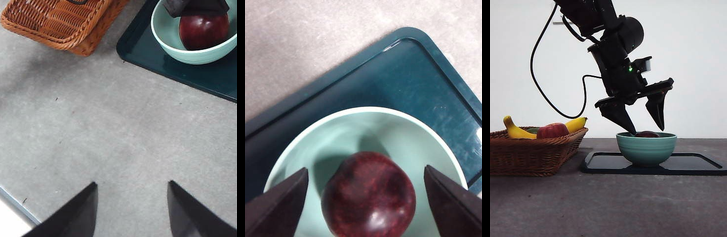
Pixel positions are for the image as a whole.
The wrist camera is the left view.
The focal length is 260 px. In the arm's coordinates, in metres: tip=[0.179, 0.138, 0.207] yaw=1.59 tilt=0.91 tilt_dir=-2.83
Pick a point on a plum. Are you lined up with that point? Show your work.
Plum: at (204, 29)
Spot straight below the gripper: (192, 232)
Gap right in the image ≈ 0.047 m
Gap up in the image ≈ 0.221 m
Image right, in the arm's axes = (cos(yaw), sin(yaw)) = (cos(1.59), sin(1.59)) = (-0.019, 1.000)
Image up, in the arm's axes = (-sin(yaw), cos(yaw)) = (-1.000, -0.019)
Move = gap right × image right + gap up × image up = 0.047 × (-0.019, 1.000) + 0.221 × (-1.000, -0.019) = (-0.222, 0.043) m
Goal = tip + move = (0.179, 0.138) + (-0.222, 0.043) = (-0.043, 0.181) m
Length of the move = √((-0.222)² + 0.043²) = 0.226 m
Lined up (within 0.02 m)? 0.226 ≥ 0.02, so no
